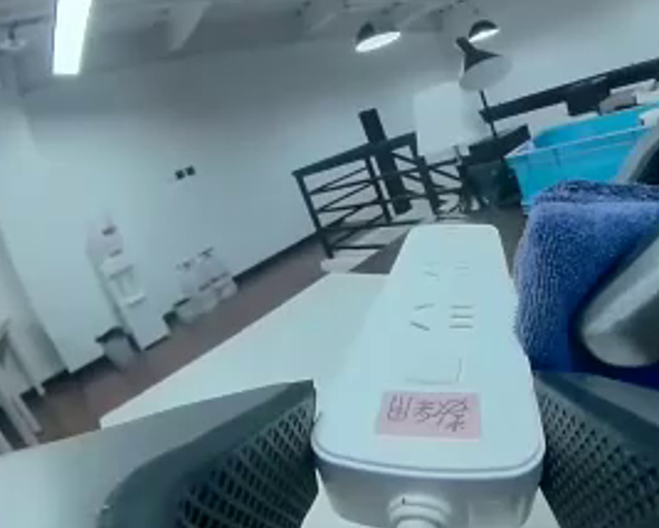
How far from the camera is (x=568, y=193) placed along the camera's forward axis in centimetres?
10.2

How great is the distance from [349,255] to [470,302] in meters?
2.95

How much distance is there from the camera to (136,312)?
11.117 ft

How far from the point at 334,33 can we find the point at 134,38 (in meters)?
2.44

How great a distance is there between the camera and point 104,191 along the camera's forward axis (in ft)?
11.12

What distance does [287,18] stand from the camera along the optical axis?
4.01m

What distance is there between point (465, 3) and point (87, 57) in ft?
15.35

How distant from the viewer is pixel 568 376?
8.3 cm

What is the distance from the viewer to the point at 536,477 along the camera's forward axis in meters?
0.07

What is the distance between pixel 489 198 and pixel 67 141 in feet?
12.47

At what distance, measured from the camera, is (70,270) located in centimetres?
324.1

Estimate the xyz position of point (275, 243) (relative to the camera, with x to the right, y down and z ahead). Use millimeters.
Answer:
(-605, -224, 4217)

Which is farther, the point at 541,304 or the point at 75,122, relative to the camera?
the point at 75,122

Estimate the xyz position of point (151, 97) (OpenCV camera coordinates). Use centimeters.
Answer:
(-188.8, -161.0, 350.5)

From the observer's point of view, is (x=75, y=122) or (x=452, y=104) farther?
(x=75, y=122)

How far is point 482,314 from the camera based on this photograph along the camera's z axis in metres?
0.11

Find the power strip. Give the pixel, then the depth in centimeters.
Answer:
(425, 373), 10.3 centimeters

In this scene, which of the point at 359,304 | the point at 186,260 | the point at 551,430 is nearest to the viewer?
the point at 551,430
